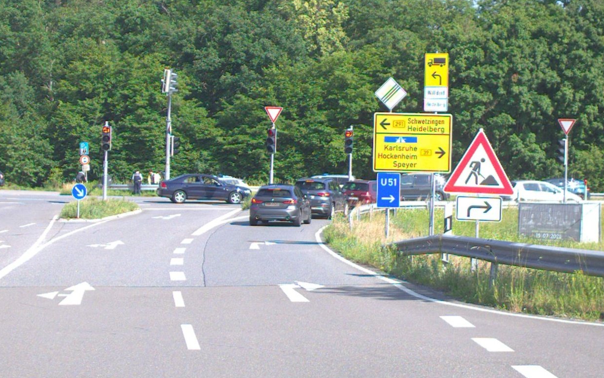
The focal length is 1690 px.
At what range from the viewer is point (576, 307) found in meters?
20.8

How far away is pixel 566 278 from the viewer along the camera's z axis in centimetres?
2255

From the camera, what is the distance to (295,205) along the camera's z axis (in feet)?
192

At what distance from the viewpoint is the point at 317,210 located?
194 feet

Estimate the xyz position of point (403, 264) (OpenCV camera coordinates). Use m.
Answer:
(1.81, 1.33, 30.00)

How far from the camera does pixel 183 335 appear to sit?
17715 millimetres

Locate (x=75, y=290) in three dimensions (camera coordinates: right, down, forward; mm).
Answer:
(-3348, 1490, 24897)

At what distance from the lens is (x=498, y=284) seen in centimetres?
2306

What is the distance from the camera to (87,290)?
24.8m

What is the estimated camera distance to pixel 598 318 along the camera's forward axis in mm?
20069

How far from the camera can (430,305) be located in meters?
22.3

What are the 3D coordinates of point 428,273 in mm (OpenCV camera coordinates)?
(2047, 1371, 27413)
